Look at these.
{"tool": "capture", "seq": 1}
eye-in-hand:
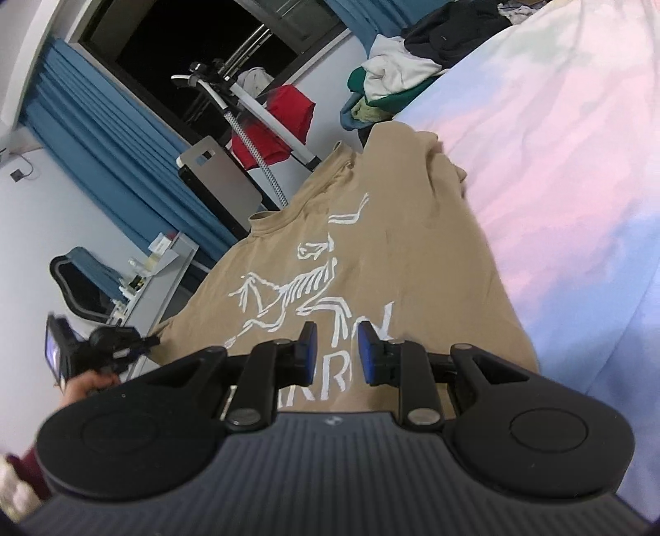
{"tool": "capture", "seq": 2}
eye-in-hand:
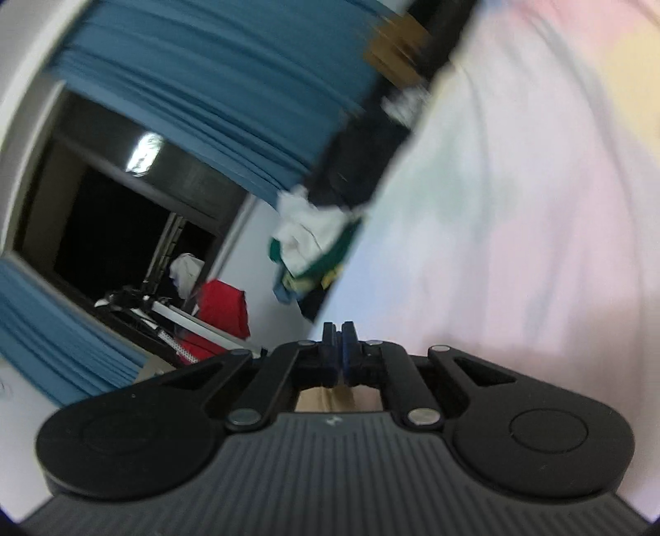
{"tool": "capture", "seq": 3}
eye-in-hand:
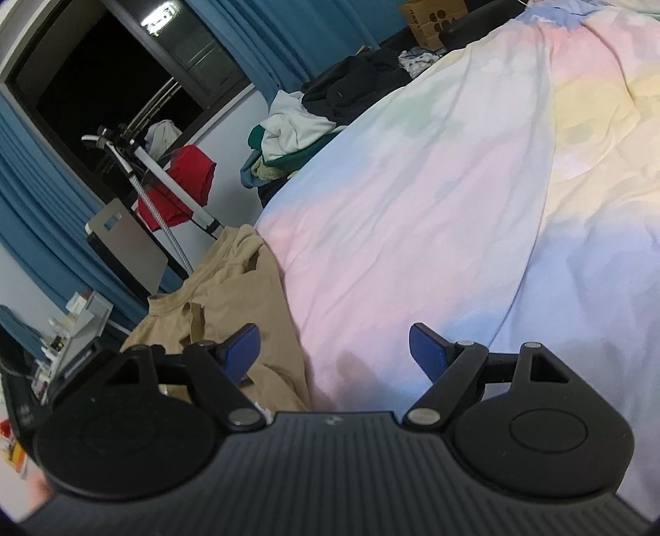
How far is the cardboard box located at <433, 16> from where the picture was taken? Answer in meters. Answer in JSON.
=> {"result_m": 1.11}
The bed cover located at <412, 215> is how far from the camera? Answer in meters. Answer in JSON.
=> {"result_m": 0.28}
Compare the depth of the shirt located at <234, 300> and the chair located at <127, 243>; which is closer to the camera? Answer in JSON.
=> {"result": "shirt"}
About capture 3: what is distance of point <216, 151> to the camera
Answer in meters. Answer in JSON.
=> {"result_m": 1.44}
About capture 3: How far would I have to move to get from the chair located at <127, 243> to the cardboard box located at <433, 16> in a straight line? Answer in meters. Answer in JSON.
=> {"result_m": 1.70}
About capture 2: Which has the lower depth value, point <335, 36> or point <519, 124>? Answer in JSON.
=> {"result": "point <519, 124>"}
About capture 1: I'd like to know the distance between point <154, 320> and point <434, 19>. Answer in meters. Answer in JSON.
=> {"result_m": 1.74}
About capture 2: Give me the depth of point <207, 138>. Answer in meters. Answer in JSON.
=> {"result_m": 1.25}
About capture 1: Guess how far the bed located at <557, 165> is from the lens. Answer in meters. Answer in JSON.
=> {"result_m": 0.19}
